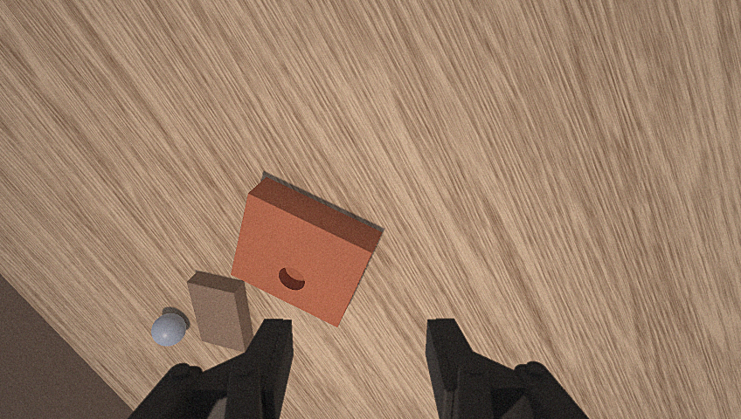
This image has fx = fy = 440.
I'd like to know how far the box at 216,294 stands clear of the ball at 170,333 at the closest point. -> 0.030 meters.
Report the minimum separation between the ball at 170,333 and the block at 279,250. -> 0.165 meters.
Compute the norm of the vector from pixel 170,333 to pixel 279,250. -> 0.246 meters.
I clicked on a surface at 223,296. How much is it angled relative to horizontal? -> 1 deg.
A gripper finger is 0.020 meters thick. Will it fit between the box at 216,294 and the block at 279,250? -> Yes.
